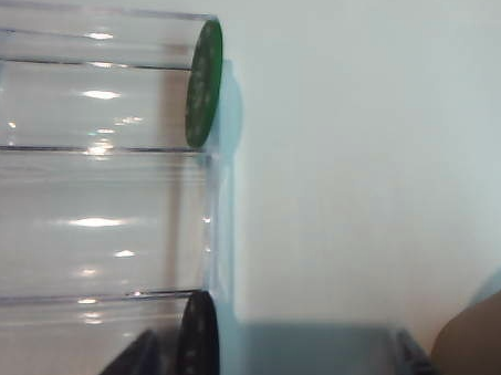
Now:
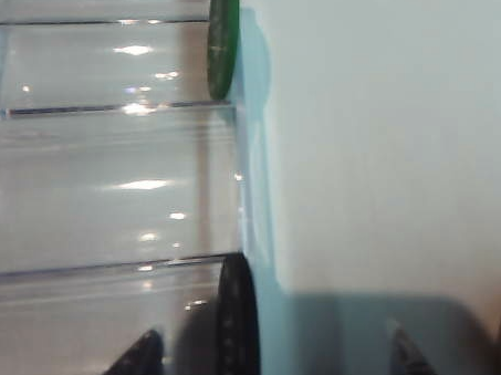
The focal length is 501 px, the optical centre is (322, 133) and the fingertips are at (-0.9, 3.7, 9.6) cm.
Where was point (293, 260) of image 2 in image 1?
[251, 294]
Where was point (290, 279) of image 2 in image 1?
[246, 312]
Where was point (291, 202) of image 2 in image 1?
[253, 243]
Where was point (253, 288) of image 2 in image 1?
[216, 322]
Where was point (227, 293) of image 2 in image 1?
[191, 327]
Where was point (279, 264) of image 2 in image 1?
[237, 298]
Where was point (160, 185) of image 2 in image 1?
[134, 221]
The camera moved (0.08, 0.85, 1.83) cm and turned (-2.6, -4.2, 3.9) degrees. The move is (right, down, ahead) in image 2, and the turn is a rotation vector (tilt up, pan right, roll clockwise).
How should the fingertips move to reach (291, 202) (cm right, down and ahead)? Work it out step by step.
In image 1: (253, 243)
Lens distortion: small
Corrected for the turn = (253, 243) rotated by (2.6, 4.2, -3.9) degrees = (297, 222)
Parallax in y = 222 - 202 = 20 px
Pixels from centre = 222 - 133 = 89 px
Depth = (focal length * move down - pixels from centre * move ahead) / parallax = (501 * 0.85 - 89 * 1.83) / 20 = (425.85 - 162.87) / 20 = 262.98 / 20 = 13.1 cm
Right of the camera = (x - centre x) * depth / focal length = (291 - 322) * 13.1 / 501 = -0.8 cm
Down from the camera = (y - centre y) * depth / focal length = (202 - 133) * 13.1 / 501 = 1.8 cm
Offset = (right, down, depth) - fingertips = (-0.8, 1.8, 13.1) - (-0.9, 3.7, 9.6) = (0.1, -1.9, 3.5) cm
Between the fingers? no
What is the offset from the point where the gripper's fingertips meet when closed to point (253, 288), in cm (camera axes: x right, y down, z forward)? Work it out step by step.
In image 1: (216, 322)
Lens distortion: small
Corrected for the turn = (216, 322) rotated by (2.6, 4.2, -3.9) degrees = (267, 300)
Parallax in x = 267 - 253 = 14 px
Pixels from centre = 267 - 322 = -55 px
Depth = (focal length * move right - pixels from centre * move ahead) / parallax = (501 * 0.08 - (-55) * 1.83) / 14 = (40.08 - (-100.65)) / 14 = 140.73 / 14 = 10.1 cm
Right of the camera = (x - centre x) * depth / focal length = (253 - 322) * 10.1 / 501 = -1.4 cm
Down from the camera = (y - centre y) * depth / focal length = (288 - 133) * 10.1 / 501 = 3.1 cm
Offset = (right, down, depth) - fingertips = (-1.4, 3.1, 10.1) - (-0.9, 3.7, 9.6) = (-0.5, -0.6, 0.5) cm
Between the fingers? maybe
